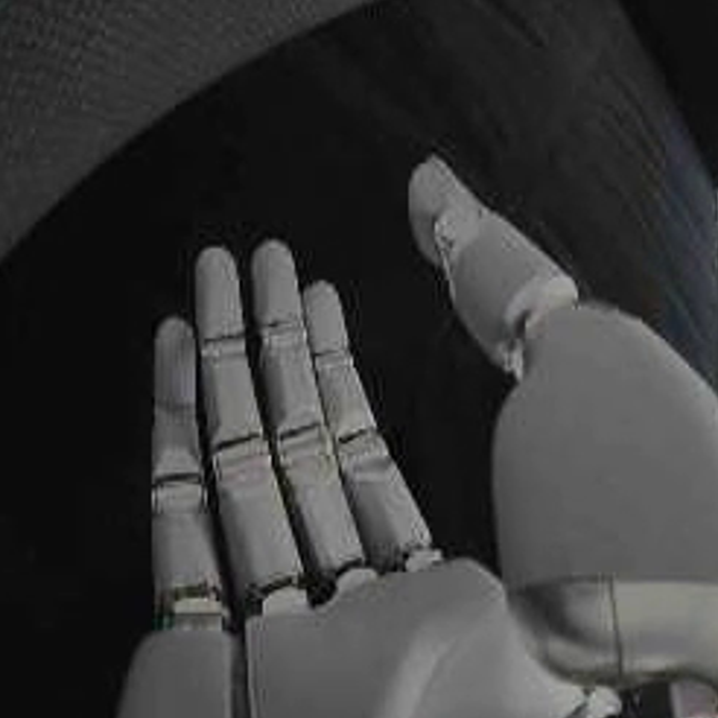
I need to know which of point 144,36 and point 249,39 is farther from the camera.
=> point 249,39
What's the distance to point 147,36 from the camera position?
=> 20.2 cm
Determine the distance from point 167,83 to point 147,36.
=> 5.3 cm
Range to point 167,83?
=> 25.4 cm
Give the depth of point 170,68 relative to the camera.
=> 24.5 cm
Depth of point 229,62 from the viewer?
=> 30.0 cm
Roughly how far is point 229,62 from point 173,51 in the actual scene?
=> 7.7 cm
